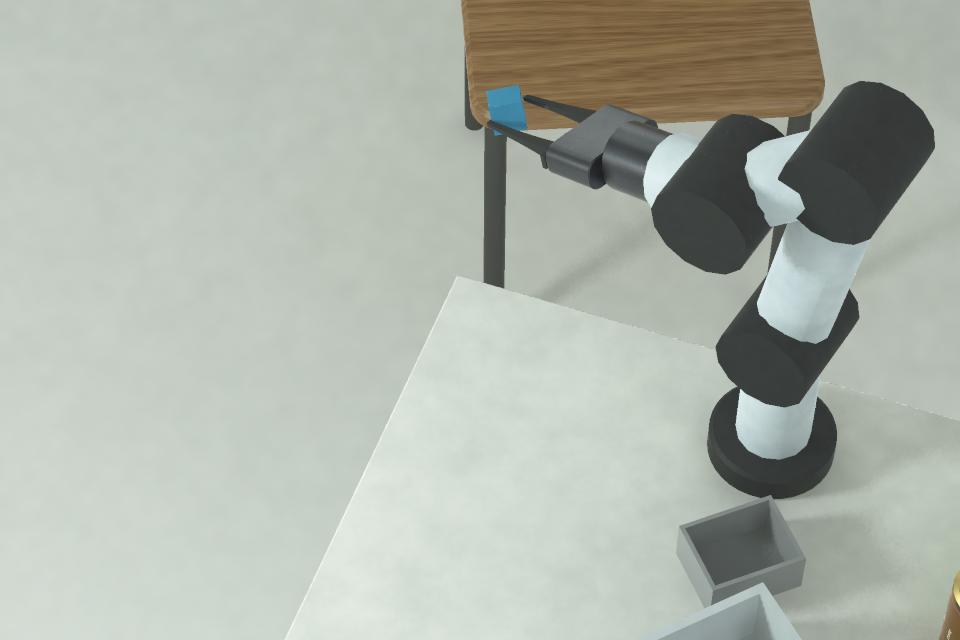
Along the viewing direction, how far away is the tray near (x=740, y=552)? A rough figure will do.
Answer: 274 centimeters.
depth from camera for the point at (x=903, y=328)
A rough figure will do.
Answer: 376 centimeters.
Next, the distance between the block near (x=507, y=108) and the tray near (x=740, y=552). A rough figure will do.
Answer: 50 centimeters.
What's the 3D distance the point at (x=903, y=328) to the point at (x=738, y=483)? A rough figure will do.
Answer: 105 centimeters.
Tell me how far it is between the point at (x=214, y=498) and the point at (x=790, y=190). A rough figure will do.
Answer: 137 centimeters.
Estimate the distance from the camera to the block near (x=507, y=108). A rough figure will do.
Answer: 265 centimeters.
